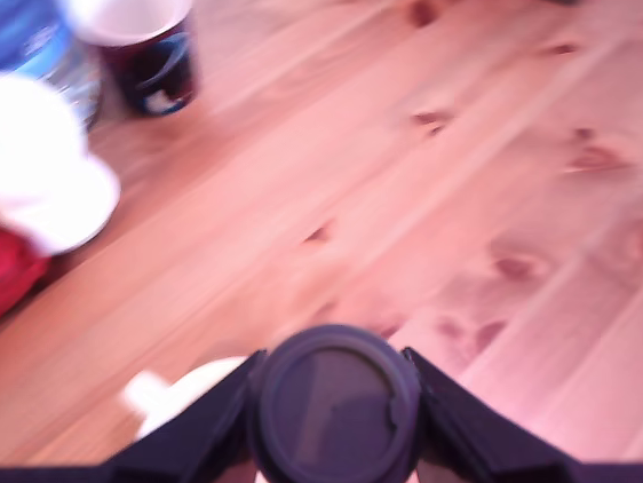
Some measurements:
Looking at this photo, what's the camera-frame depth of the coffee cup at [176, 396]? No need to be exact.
233 mm
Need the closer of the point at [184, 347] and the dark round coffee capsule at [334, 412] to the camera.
the dark round coffee capsule at [334, 412]
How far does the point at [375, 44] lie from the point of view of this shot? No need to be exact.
478 mm
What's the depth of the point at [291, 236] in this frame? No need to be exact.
369 mm
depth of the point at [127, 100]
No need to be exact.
417 mm
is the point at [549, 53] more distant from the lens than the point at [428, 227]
yes
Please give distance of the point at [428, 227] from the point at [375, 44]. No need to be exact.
201 mm
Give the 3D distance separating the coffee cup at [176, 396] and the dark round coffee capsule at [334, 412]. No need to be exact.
159 mm
